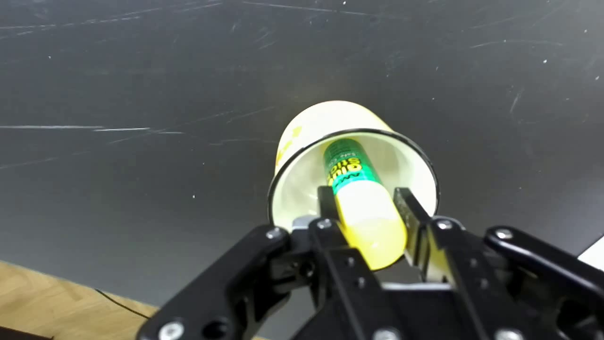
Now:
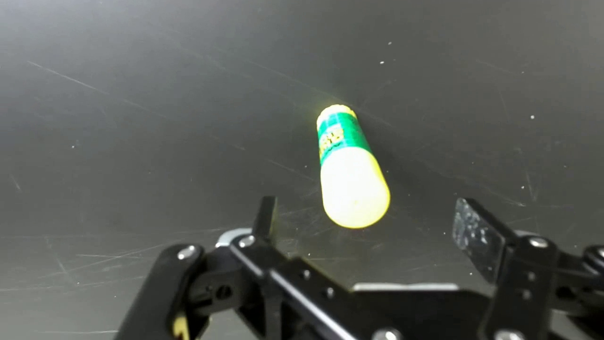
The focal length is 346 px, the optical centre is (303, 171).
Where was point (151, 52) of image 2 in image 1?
out of view
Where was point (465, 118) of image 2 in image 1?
out of view
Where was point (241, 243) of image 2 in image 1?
on the gripper
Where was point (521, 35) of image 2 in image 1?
out of view
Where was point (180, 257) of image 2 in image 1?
on the gripper
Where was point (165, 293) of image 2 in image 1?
on the gripper
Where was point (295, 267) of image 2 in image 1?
on the gripper
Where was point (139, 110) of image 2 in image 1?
out of view
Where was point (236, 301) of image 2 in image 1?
on the gripper
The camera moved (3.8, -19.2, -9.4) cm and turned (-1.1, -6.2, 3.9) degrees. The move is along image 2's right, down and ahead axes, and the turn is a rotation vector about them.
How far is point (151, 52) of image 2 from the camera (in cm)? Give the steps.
In image 1: out of view, so can't triangulate
Estimated depth ≈ 23.6 cm
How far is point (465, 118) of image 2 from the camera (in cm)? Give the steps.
In image 1: out of view, so can't triangulate
Estimated depth ≈ 25.5 cm
